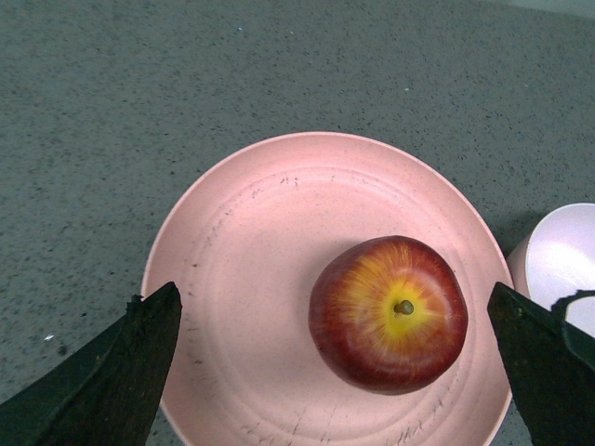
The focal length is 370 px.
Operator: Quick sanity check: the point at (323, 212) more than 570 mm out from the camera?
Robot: no
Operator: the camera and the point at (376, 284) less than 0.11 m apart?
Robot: no
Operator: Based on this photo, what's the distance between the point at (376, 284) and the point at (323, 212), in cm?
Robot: 9.7 cm
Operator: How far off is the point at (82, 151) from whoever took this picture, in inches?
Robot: 10.3 in
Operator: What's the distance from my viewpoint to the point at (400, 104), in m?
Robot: 0.321 m
